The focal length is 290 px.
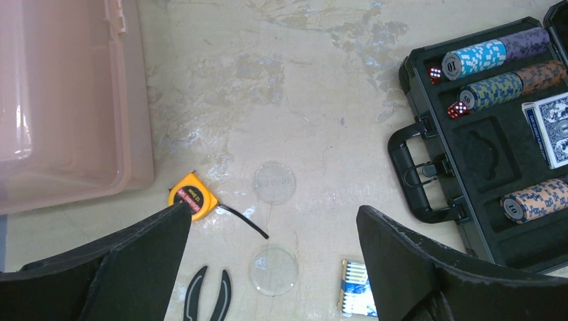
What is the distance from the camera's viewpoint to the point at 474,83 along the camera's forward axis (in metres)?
0.386

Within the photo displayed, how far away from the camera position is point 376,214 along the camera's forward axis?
12.4 cm

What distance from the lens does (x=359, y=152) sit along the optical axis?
1.405 ft

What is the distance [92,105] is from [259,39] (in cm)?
26.7

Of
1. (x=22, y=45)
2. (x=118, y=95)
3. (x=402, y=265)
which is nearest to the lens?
(x=402, y=265)

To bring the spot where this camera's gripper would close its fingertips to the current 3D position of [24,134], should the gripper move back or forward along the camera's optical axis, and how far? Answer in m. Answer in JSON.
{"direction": "forward", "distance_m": 0.056}

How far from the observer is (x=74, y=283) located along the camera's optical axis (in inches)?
2.61

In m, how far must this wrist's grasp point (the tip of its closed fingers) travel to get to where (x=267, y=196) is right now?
0.264

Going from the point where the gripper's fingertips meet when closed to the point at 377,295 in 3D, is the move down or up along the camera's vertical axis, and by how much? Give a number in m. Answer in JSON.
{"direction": "down", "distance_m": 0.030}

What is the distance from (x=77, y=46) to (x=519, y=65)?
0.540m

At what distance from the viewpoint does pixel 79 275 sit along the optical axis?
68 mm

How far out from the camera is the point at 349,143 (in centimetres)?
42.9

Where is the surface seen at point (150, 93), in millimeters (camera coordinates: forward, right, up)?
(427, -204, 102)

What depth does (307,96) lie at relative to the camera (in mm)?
437

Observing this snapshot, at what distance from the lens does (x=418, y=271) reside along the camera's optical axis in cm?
8.0

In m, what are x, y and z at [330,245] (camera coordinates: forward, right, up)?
(0.406, 0.060, -0.117)

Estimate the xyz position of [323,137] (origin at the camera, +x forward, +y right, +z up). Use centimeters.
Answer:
(42.9, 5.3, 3.6)

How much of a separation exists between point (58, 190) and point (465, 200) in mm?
453

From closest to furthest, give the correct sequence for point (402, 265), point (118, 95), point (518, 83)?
point (402, 265), point (118, 95), point (518, 83)

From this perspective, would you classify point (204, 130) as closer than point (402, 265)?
No

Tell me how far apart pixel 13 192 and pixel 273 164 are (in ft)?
0.909

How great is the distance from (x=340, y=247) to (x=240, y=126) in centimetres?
22.5

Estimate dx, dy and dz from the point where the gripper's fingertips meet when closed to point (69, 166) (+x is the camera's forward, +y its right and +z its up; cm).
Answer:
(8.5, -17.1, 2.1)

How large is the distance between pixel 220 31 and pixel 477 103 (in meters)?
0.383

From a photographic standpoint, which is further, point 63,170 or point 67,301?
point 63,170

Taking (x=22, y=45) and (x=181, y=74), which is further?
(x=181, y=74)

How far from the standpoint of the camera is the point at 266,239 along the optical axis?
40.2 centimetres
